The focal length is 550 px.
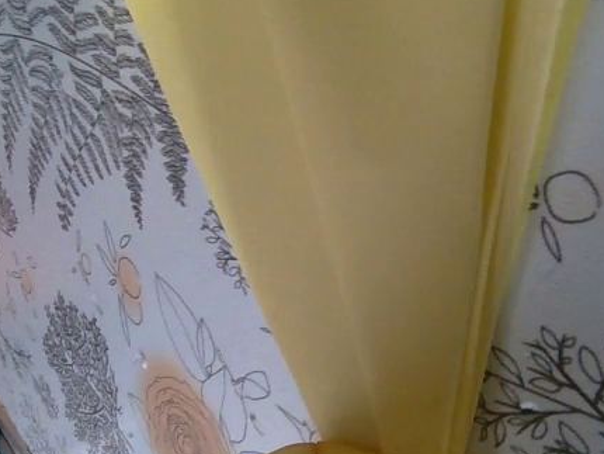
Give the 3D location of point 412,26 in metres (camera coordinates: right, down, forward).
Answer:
(0.013, -0.023, 0.064)

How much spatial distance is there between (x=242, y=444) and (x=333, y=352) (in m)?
0.042

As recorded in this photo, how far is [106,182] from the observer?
13.2cm

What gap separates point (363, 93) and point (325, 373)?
45 mm

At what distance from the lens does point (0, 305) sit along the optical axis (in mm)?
226

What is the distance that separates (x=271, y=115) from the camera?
84 mm

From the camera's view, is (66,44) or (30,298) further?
(30,298)

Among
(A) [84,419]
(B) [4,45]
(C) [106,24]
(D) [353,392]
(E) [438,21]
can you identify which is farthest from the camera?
(A) [84,419]

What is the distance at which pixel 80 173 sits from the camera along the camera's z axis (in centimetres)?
14.2

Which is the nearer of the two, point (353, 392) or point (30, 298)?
point (353, 392)

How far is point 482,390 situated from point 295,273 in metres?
0.034

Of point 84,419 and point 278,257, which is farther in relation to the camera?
point 84,419

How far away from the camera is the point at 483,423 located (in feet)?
0.229

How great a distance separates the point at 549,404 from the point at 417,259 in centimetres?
2.4

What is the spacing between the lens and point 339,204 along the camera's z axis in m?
0.079

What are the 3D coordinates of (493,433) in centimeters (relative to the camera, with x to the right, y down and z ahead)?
(2.5, 2.7, 6.9)

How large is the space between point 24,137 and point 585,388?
16.1 centimetres

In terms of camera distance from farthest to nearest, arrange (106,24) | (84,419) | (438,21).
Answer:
(84,419), (106,24), (438,21)

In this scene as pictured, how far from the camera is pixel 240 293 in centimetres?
10.3

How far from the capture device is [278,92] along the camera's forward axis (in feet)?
0.270

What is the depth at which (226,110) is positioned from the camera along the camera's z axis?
9.0cm

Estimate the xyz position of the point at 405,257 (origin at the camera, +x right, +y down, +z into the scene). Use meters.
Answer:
(0.014, 0.004, 0.073)

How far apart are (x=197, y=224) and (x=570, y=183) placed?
0.232ft
